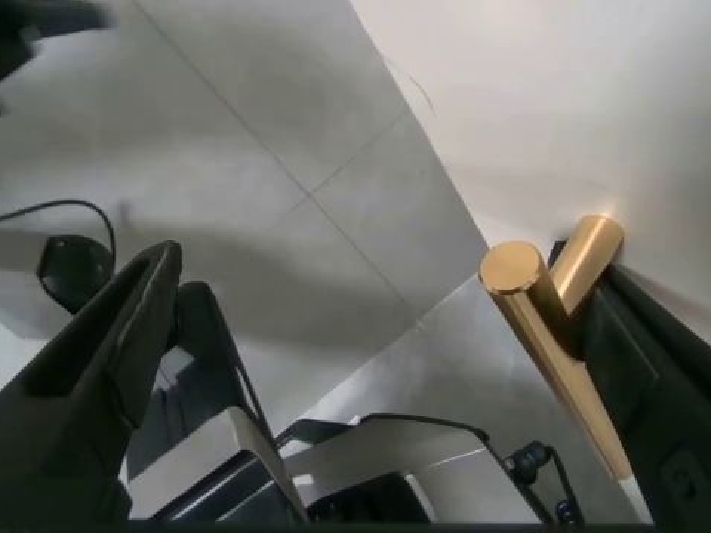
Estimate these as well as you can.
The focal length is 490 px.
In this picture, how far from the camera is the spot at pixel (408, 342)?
approximately 96.3cm

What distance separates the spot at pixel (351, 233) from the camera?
approximately 75.5cm

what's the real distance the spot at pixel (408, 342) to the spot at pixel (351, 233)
approximately 31.2cm

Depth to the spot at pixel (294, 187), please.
approximately 67.2cm

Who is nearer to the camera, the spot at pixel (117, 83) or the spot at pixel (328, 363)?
the spot at pixel (117, 83)

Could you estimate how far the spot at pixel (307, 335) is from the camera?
approximately 86.8cm

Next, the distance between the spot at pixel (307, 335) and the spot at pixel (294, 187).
approximately 30.7cm

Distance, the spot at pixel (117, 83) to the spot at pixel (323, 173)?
approximately 27.9cm

